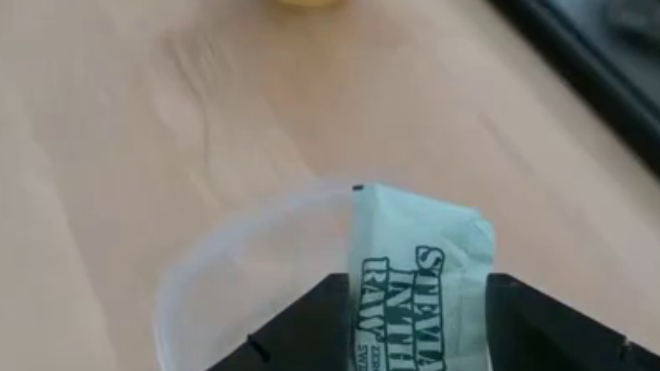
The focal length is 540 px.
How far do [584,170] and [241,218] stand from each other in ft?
0.561

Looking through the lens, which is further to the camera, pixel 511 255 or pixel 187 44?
pixel 187 44

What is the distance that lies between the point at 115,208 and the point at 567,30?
0.828 ft

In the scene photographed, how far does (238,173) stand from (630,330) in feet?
0.582

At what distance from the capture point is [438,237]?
0.121m

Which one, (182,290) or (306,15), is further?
(306,15)

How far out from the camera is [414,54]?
29.1cm

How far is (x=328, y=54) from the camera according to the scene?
27.9cm

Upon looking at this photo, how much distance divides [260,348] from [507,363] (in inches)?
1.75

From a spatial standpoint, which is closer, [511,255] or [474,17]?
[511,255]

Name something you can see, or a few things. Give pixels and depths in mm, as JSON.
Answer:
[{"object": "round bin", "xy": [203, 291], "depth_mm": 197}, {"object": "Stevia sachet", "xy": [414, 308], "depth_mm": 112}]

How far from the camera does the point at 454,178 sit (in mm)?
247

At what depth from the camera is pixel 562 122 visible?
0.927ft

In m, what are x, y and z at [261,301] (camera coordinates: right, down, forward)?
(-0.025, 0.042, 0.198)

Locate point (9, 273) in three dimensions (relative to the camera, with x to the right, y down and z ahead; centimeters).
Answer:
(-10.9, 3.0, 19.0)

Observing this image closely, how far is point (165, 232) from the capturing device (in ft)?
0.684

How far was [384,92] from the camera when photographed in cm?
27.1

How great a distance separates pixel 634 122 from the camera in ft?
0.897
